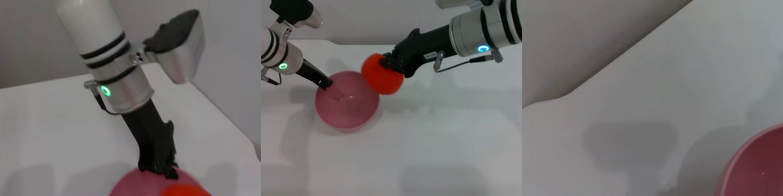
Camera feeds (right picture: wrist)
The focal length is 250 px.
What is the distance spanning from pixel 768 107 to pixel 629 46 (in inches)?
8.15

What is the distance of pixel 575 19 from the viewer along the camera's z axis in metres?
0.276

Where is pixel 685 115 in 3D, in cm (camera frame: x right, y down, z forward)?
(4.1, 1.9, 28.3)

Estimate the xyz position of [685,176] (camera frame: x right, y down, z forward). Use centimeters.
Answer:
(3.6, 7.8, 25.2)

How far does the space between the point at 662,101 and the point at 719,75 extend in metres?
0.078

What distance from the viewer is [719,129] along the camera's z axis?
27.2cm

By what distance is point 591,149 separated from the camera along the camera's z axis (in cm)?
27.3

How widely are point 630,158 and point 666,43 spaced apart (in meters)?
0.160

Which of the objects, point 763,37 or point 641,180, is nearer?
point 641,180

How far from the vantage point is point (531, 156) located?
0.274m

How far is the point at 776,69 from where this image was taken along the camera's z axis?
0.302 m

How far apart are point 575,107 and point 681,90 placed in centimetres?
13.0

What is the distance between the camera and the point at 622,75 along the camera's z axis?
0.316 m

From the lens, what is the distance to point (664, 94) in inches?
11.72

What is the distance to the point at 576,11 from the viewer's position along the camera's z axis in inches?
10.64

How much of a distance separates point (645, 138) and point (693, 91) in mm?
81

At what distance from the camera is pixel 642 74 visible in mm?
314

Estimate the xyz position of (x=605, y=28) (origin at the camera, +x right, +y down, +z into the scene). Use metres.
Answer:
(-0.056, -0.090, 0.316)

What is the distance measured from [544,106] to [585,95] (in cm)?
5.1
